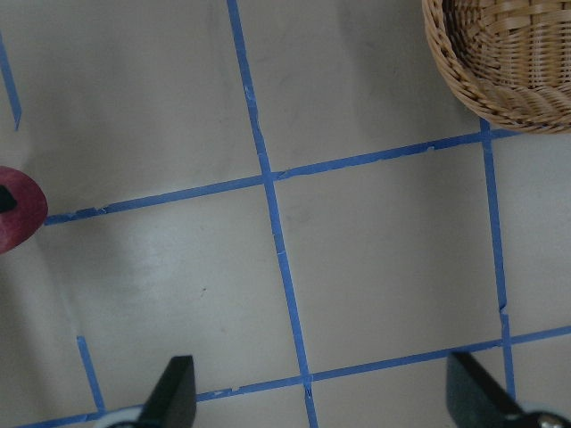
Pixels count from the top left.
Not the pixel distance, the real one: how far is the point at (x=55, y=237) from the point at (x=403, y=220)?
Around 38.3 centimeters
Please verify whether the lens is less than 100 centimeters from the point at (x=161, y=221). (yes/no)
Yes
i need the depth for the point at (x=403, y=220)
Around 45.7 centimeters
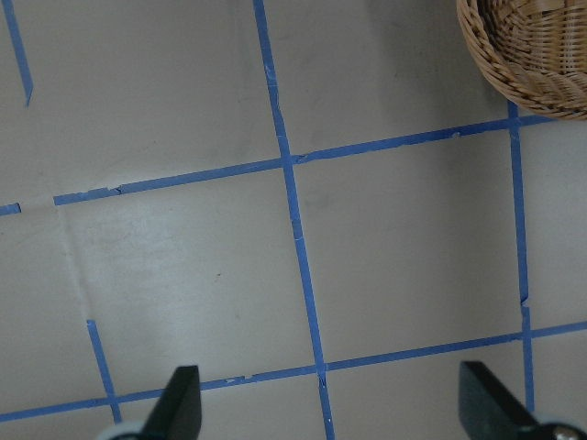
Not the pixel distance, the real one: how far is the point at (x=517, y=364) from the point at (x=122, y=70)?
Around 53.9 centimeters
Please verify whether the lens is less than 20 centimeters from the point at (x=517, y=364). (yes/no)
No
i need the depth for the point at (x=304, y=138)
Around 43.9 centimeters
